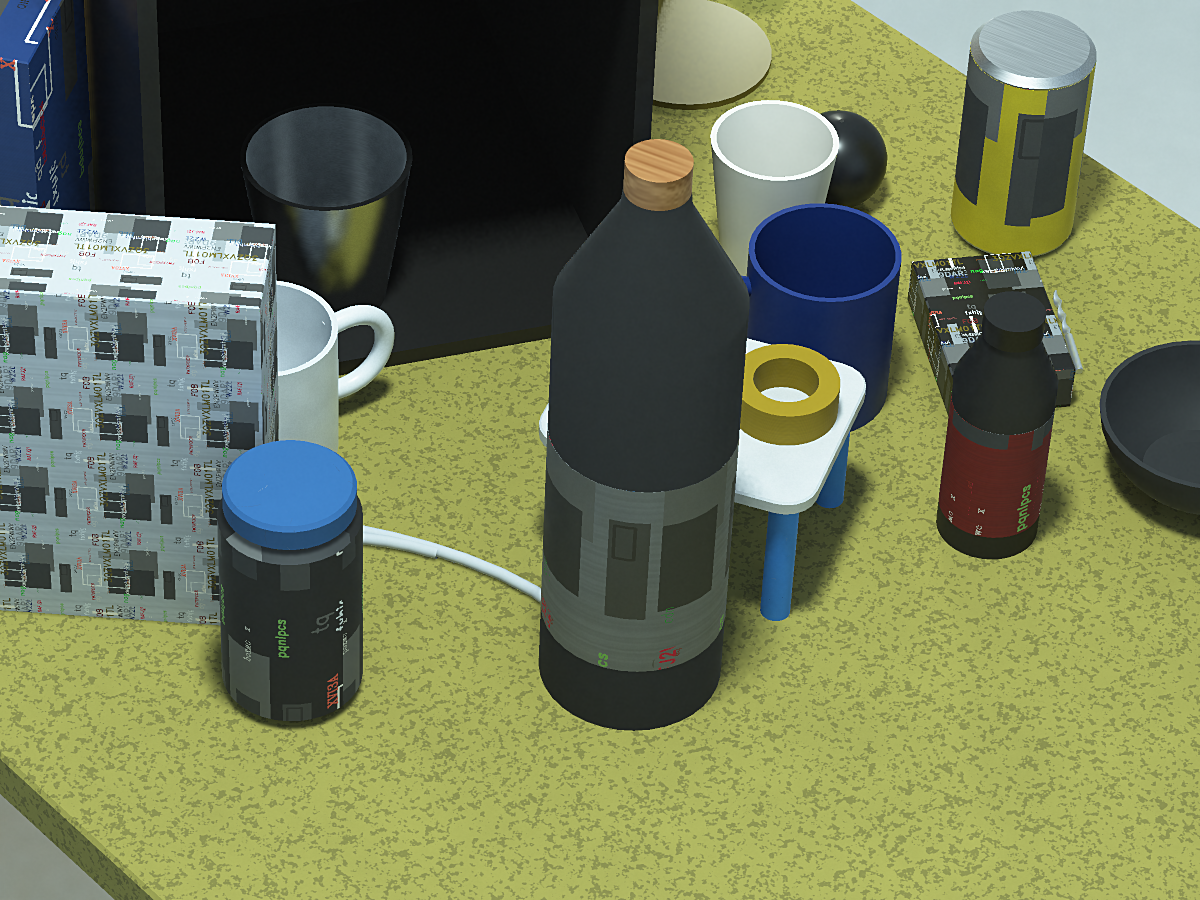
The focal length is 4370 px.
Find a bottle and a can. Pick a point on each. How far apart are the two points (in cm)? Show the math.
Bottle: at (642, 455), depth ≈ 195.2 cm
Can: at (1022, 133), depth ≈ 227.7 cm
Difference across the image ≈ 26.2 cm
Depth difference = 227.7 − 195.2 = 32.5 cm
Straight-line distance = √(difference across the image² + depth difference²) = √(26.2² + 32.5²) = 41.7 cm
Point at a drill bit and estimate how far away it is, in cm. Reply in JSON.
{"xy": [1067, 334], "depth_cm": 228.8}
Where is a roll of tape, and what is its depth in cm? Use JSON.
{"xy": [789, 415], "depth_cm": 209.0}
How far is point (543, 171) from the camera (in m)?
2.364
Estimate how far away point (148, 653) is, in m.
2.098
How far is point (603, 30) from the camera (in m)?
2.221
